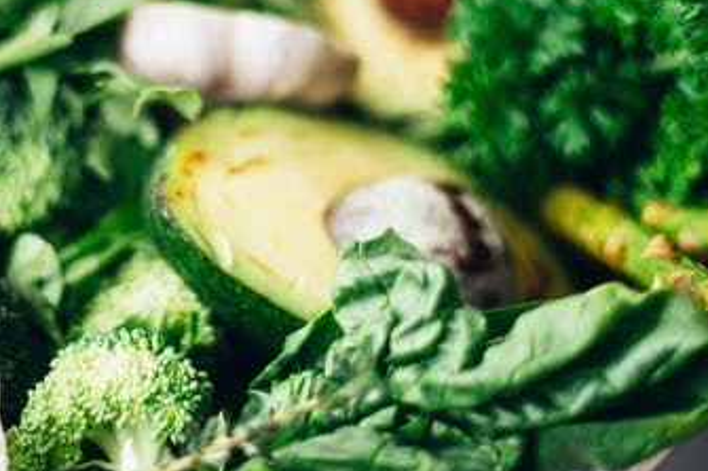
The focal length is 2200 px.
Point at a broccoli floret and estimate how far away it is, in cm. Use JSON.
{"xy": [115, 427], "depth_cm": 43.7}
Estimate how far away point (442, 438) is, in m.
0.414
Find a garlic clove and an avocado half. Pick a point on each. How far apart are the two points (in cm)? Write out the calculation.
Garlic clove: at (235, 55), depth ≈ 50.0 cm
Avocado half: at (282, 212), depth ≈ 47.2 cm
Offset across the image ≈ 3.6 cm
Depth offset = 50.0 − 47.2 = 2.8 cm
Straight-line distance = √(offset across the image² + depth offset²) = √(3.6² + 2.8²) = 4.6 cm
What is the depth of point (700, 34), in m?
0.442
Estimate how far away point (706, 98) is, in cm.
45.0
